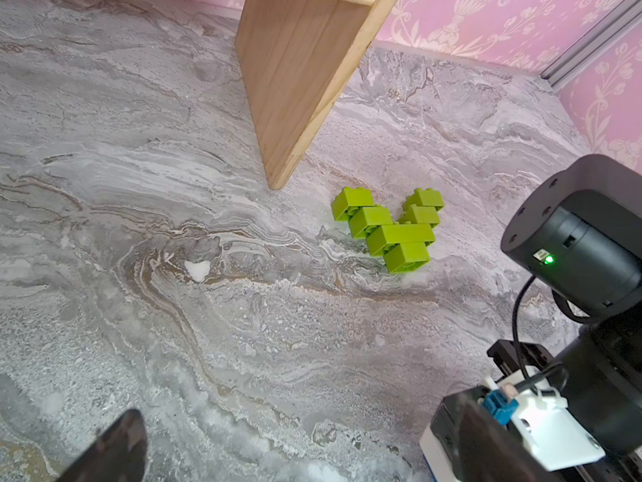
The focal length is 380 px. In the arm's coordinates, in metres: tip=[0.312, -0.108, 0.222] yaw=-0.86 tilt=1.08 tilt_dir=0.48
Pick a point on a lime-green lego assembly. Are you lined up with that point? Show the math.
Lime-green lego assembly: at (400, 241)
Going straight down, the gripper lands at: (184, 450)
Gap right in the image ≈ 0.178 m
Gap up in the image ≈ 0.169 m
Image right, in the arm's axes = (cos(yaw), sin(yaw)) = (cos(-0.86), sin(-0.86)) = (0.652, -0.758)
Image up, in the arm's axes = (-sin(yaw), cos(yaw)) = (0.758, 0.652)
Move = gap right × image right + gap up × image up = 0.178 × (0.652, -0.758) + 0.169 × (0.758, 0.652) = (0.244, -0.025) m
Goal = tip + move = (0.312, -0.108) + (0.244, -0.025) = (0.556, -0.133) m
Distance to move = √(0.244² + (-0.025)²) = 0.245 m
Lined up (within 0.02 m)? 0.245 ≥ 0.02, so no
